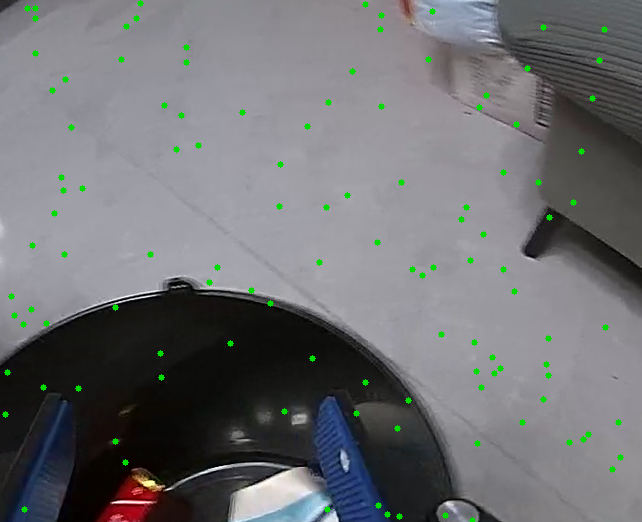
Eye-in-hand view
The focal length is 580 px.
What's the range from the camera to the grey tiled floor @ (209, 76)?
The grey tiled floor @ (209, 76) has a depth from the camera of 1090 mm.
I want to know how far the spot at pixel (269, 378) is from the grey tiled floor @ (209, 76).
Going straight from the spot at pixel (269, 378) to the grey tiled floor @ (209, 76) covers 938 mm.
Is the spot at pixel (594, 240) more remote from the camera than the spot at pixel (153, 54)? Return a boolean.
False
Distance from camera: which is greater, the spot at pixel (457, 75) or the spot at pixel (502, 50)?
When the spot at pixel (457, 75) and the spot at pixel (502, 50) are compared by camera distance, the farther is the spot at pixel (457, 75).
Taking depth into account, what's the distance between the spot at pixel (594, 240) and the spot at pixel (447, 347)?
The spot at pixel (594, 240) and the spot at pixel (447, 347) are 268 mm apart.
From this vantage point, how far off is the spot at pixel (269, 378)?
From where the picture was taken, the spot at pixel (269, 378) is about 276 mm away.
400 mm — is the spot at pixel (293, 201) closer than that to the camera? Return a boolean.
False
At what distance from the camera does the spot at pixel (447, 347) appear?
Seen from the camera, the spot at pixel (447, 347) lies at a depth of 675 mm.
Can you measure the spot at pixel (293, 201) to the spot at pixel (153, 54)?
The straight-line distance between the spot at pixel (293, 201) and the spot at pixel (153, 54) is 602 mm.
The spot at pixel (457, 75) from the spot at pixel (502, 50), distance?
The Euclidean distance from the spot at pixel (457, 75) to the spot at pixel (502, 50) measures 133 mm.
